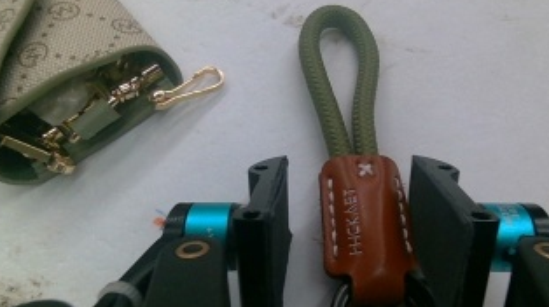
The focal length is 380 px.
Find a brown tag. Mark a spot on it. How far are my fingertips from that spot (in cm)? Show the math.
Where the fingertips would meet: at (349, 210), depth: about 11.4 cm
Brown tag: at (366, 227), depth: about 9.5 cm
Forward = object depth - fingertip depth = 9.5 - 11.4 = -1.9 cm
Right of the fingertips: about 0.3 cm
Down from the fingertips: about 0.3 cm
Straight-line distance = sqrt(forward^2 + right^2 + down^2) = sqrt((-1.9)^2 + 0.3^2 + 0.3^2) = 1.9 cm
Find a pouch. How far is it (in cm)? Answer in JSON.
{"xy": [60, 72], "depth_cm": 10.4}
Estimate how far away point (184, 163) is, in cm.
12.2
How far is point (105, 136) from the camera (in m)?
0.122
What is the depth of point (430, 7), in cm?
14.9
